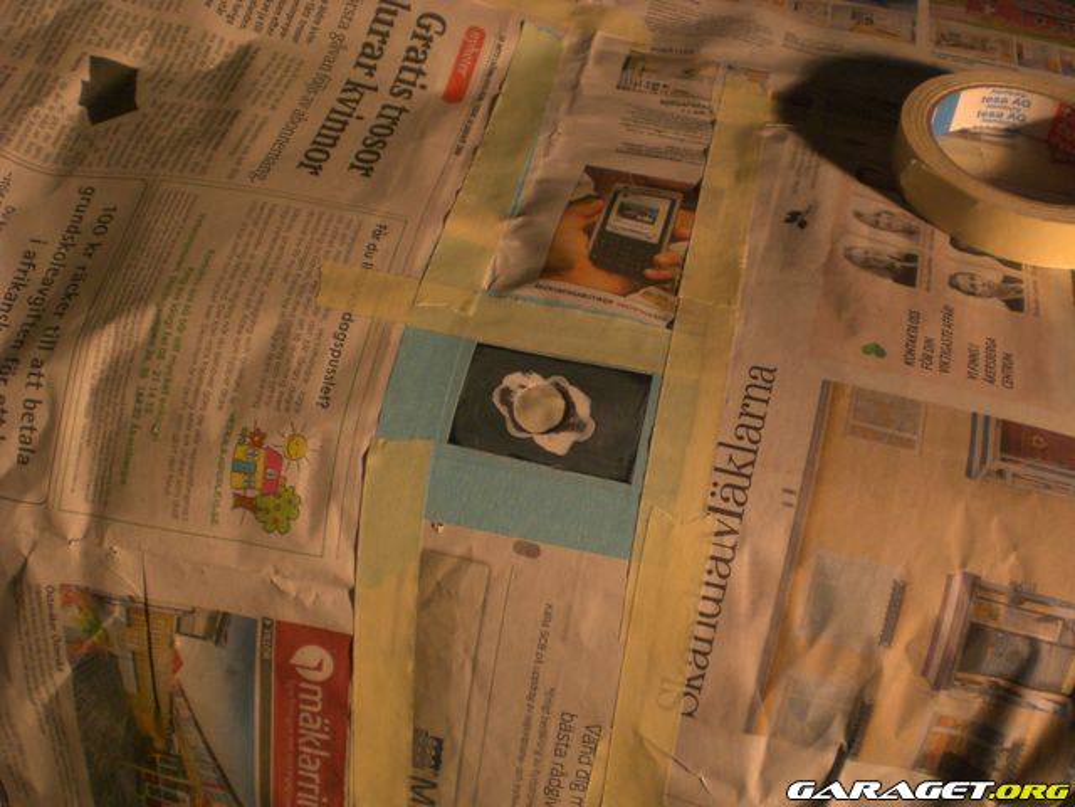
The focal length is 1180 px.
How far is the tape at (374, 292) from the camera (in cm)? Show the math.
Endpoints: (318, 283), (415, 302)
True span ≈ 3.1 cm
Span in the image = √((415 − 318)² + (302 − 283)²) = 99 px
Distance from the camera = focal length × true span ÷ span in the image = 1180 × 3.1 ÷ 99 = 36.9 cm
